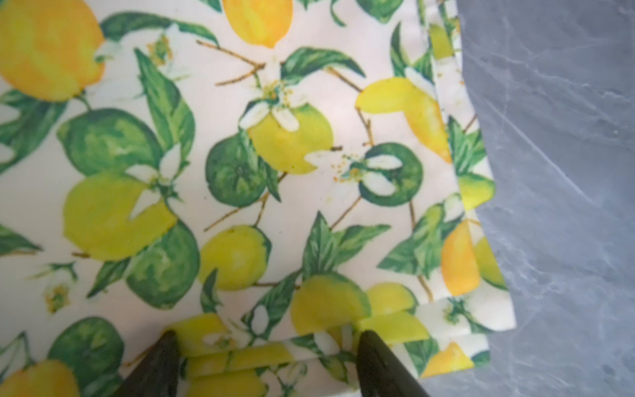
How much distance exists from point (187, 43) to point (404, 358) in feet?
0.370

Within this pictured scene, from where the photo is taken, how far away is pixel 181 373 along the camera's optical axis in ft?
0.270

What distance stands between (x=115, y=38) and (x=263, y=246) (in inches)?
2.80

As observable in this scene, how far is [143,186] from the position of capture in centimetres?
7.8

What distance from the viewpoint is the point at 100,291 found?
0.248ft

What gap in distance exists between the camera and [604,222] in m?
0.148

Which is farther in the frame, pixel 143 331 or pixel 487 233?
pixel 487 233

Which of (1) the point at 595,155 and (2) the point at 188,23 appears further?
(1) the point at 595,155

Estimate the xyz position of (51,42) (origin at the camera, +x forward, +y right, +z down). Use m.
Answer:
(0.069, -0.073, -0.040)

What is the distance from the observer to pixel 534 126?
0.135m

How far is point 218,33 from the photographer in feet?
0.271

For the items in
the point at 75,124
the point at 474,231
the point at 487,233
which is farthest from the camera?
the point at 487,233

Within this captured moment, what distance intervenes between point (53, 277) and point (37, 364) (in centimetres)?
2.2

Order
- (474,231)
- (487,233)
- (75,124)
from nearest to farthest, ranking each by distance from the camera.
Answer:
(75,124)
(474,231)
(487,233)

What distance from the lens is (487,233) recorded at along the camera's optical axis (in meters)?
0.130

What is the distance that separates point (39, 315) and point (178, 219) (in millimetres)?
44

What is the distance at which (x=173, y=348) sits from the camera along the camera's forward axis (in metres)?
0.079

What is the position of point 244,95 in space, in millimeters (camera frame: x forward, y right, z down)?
(86, -23, -29)

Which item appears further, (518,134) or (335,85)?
(518,134)

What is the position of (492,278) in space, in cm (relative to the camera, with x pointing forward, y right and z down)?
(11.0, 5.7, 2.5)

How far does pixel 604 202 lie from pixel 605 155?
0.063 ft

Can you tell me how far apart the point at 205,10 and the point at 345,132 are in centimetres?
5.5

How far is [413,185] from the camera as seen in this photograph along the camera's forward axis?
100 mm
